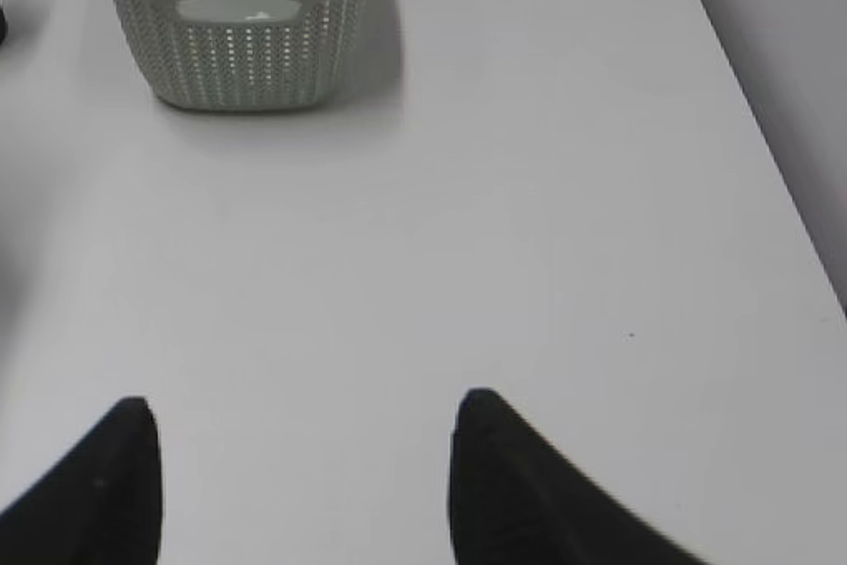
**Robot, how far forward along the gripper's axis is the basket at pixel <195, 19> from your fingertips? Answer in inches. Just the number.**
13.8

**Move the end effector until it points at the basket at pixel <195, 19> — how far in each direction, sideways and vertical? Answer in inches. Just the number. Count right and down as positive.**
[-2.1, -0.9]

